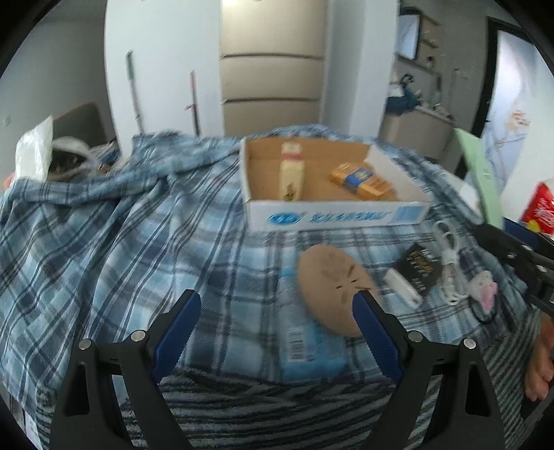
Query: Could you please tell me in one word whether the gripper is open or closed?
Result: Open
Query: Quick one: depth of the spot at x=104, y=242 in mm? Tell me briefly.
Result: Depth: 187 mm.
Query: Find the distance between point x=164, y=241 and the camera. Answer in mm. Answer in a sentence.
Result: It's roughly 210 mm from the lens.
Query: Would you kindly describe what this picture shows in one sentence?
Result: A dark two-fingered gripper reaches over a patterned cloth holding a brown rounded object, a light blue item, an open box with a few things inside, and several other small items.
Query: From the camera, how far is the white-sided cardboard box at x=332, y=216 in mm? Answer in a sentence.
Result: Its depth is about 216 mm.
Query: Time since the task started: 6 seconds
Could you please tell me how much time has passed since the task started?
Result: 6 seconds
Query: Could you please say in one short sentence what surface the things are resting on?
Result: They are resting on a dark blue and white patterned cloth.
